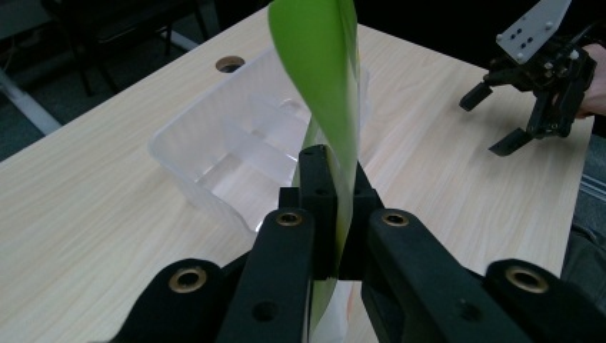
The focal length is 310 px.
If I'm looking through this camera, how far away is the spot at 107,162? Approx. 39.2 centimetres
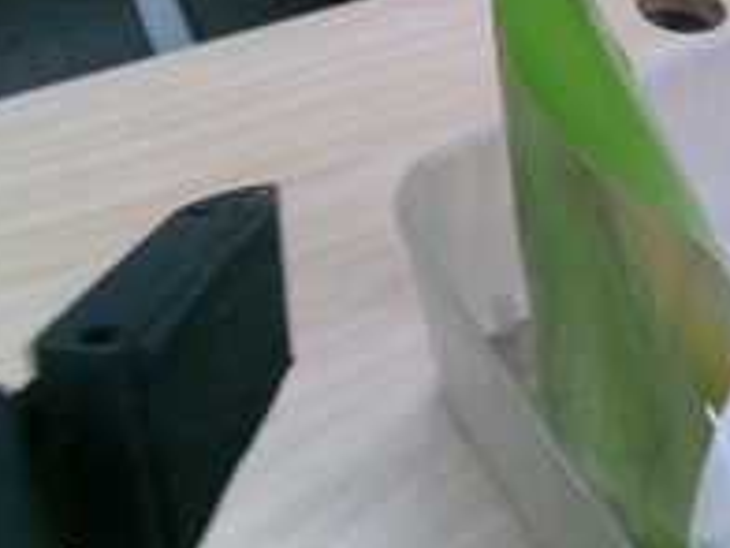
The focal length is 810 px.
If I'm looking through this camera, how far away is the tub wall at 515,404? Approx. 19.3 centimetres
